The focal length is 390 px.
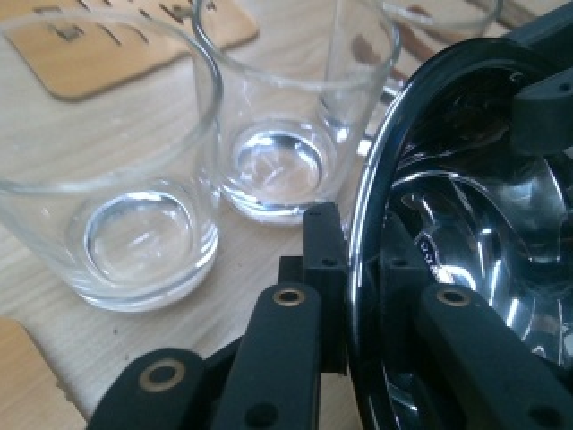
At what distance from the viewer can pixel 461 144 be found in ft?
0.413

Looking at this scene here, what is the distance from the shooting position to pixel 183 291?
15.9cm

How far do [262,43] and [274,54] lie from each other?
0.014m

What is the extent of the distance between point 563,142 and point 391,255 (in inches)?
2.19

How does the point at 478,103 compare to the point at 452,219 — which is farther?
the point at 452,219

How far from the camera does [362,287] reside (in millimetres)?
74

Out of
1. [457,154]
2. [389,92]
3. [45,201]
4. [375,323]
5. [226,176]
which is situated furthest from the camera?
[389,92]

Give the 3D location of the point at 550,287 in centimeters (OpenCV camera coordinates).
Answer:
(10.5, 2.9, 14.8)

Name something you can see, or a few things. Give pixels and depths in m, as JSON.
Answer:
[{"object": "bowl", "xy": [509, 251], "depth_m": 0.151}]

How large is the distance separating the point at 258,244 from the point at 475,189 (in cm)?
9.5

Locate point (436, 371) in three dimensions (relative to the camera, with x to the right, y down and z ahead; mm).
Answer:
(25, 26, 63)

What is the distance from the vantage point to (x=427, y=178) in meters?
0.133

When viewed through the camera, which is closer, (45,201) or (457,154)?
(45,201)

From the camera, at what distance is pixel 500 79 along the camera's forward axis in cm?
10.2

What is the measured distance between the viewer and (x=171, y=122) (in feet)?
0.716

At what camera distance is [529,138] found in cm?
9.2

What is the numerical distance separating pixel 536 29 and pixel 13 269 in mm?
203

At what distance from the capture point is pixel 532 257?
15.0cm
